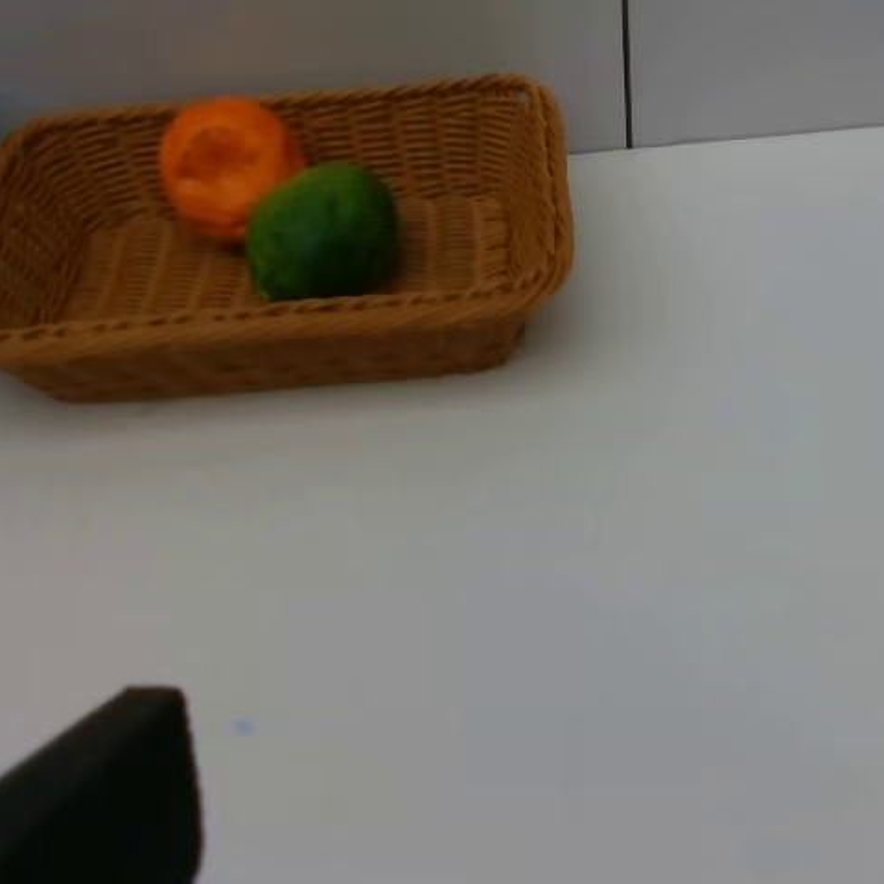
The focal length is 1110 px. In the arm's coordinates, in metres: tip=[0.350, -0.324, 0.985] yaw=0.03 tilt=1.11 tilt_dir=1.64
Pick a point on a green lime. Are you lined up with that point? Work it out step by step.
Green lime: at (323, 229)
Where the gripper would land if lowered vertically: below the image
Gap right in the image: about -0.142 m
Gap up in the image: about 0.367 m
Image right, in the arm's axes = (cos(yaw), sin(yaw)) = (cos(0.03), sin(0.03)) = (1.000, 0.030)
Image up, in the arm's axes = (-sin(yaw), cos(yaw)) = (-0.030, 1.000)
Move = gap right * image right + gap up * image up = -0.142 * (1.000, 0.030) + 0.367 * (-0.030, 1.000) = (-0.153, 0.363) m
Target = tip + move = (0.350, -0.324) + (-0.153, 0.363) = (0.197, 0.039) m
Length of the move = sqrt((-0.153)^2 + 0.363^2) = 0.394 m
Lined up (within 0.02 m)? 0.394 >= 0.02, so no
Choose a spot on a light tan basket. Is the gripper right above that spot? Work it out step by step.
Light tan basket: at (105, 352)
Where the gripper would land if lowered vertically: below the image
Gap right in the image: about -0.226 m
Gap up in the image: about 0.293 m
Image right, in the arm's axes = (cos(yaw), sin(yaw)) = (cos(0.03), sin(0.03)) = (1.000, 0.030)
Image up, in the arm's axes = (-sin(yaw), cos(yaw)) = (-0.030, 1.000)
Move = gap right * image right + gap up * image up = -0.226 * (1.000, 0.030) + 0.293 * (-0.030, 1.000) = (-0.235, 0.286) m
Target = tip + move = (0.350, -0.324) + (-0.235, 0.286) = (0.115, -0.038) m
Length of the move = sqrt((-0.235)^2 + 0.286^2) = 0.370 m
Lined up (within 0.02 m)? 0.370 >= 0.02, so no
